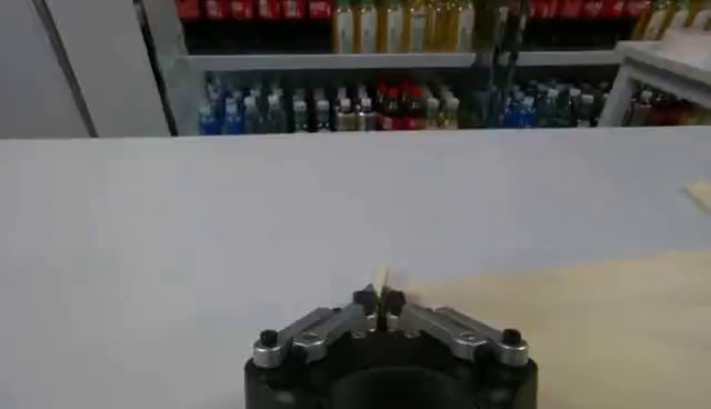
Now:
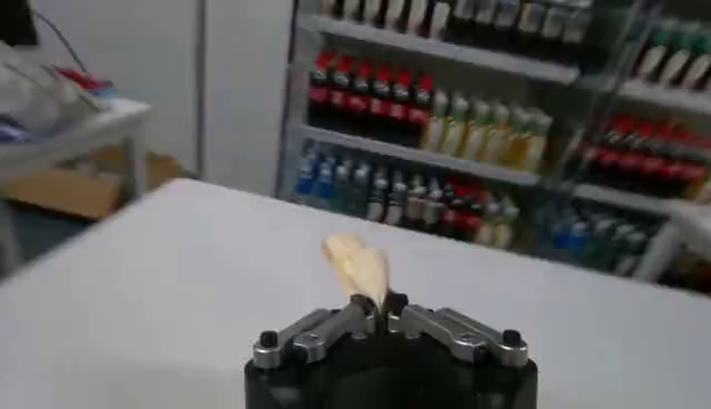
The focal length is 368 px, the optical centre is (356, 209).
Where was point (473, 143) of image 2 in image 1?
[395, 30]
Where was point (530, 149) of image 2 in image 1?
[459, 20]
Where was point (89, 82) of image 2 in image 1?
out of view
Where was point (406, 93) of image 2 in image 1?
out of view
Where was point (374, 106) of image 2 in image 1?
[263, 7]
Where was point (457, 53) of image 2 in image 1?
out of view
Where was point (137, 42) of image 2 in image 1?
out of view
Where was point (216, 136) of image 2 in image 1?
[101, 103]
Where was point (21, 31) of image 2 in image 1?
out of view
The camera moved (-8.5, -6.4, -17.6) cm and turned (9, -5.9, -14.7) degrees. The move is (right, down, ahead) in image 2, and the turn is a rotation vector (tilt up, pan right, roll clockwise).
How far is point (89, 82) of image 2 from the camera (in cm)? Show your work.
Same point in image 1: out of view, so can't triangulate
Depth by eye ≈ 97.3 cm
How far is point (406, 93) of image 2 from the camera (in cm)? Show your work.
Same point in image 1: out of view, so can't triangulate
Depth by eye ≈ 125.4 cm
